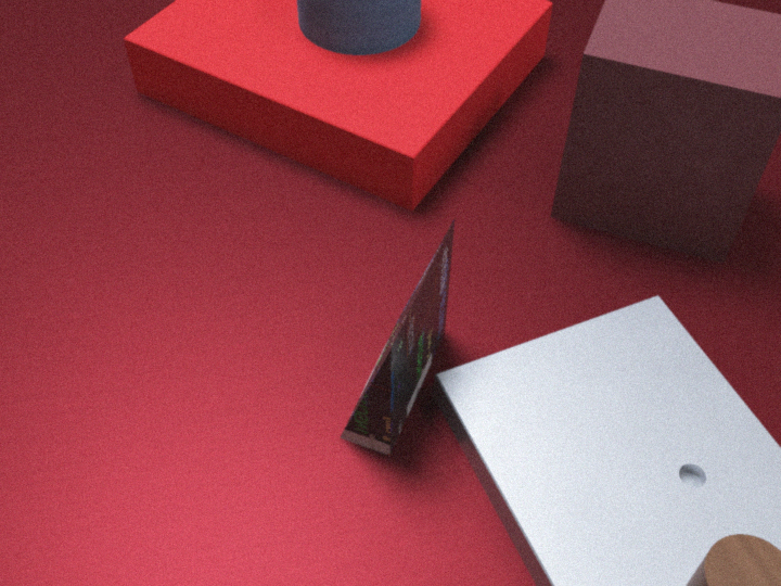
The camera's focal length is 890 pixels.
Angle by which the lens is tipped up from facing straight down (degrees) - 40 deg
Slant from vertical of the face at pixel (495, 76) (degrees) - 1 deg
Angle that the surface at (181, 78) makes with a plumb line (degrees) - 0 deg
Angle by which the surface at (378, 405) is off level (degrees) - 90 deg
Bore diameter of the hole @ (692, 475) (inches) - 0.3 in
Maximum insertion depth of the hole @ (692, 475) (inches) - 0.2 in
